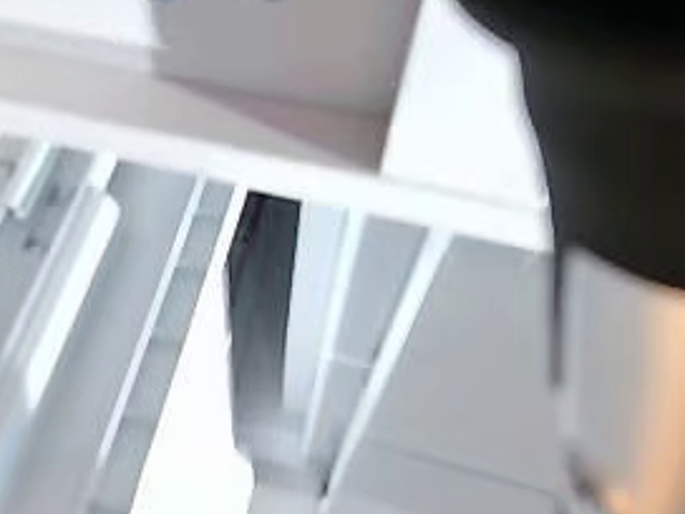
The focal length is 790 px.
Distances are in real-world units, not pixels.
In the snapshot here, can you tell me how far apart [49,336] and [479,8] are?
261mm

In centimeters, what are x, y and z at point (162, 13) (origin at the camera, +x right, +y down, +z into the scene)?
(-4.9, -6.6, 20.7)

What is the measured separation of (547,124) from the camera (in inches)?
2.71

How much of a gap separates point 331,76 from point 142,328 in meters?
0.136

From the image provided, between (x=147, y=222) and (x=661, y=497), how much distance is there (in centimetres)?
27.0

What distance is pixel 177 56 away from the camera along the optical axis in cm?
22.0

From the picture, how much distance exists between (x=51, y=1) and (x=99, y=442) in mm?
149

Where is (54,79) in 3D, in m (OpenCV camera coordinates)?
(-0.086, -0.053, 0.225)

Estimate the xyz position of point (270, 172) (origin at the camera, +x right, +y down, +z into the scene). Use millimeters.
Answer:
(-21, -24, 220)

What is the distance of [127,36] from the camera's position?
217 millimetres

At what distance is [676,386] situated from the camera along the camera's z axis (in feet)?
0.248

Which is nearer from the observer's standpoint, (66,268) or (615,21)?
(615,21)

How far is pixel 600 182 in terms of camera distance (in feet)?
0.222

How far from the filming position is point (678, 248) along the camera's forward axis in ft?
0.220

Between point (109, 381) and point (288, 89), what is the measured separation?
133 mm

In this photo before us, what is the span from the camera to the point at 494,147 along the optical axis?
19.5cm

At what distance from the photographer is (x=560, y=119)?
0.067m

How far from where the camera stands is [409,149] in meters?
0.202
